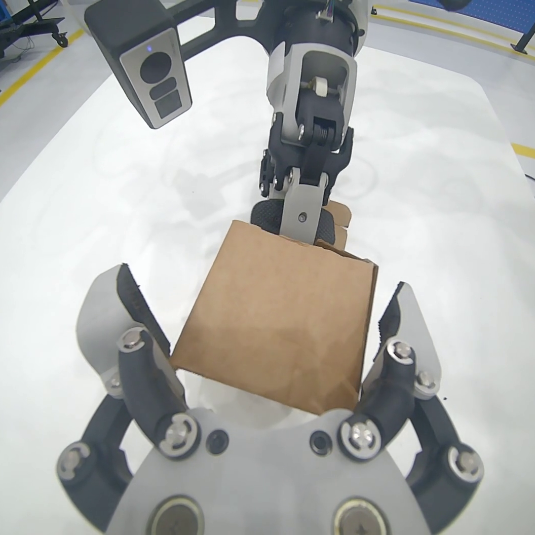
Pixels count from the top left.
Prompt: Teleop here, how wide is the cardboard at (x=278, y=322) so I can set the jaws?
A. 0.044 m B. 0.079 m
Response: B. 0.079 m

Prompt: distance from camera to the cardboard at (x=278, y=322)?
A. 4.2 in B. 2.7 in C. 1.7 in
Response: A. 4.2 in

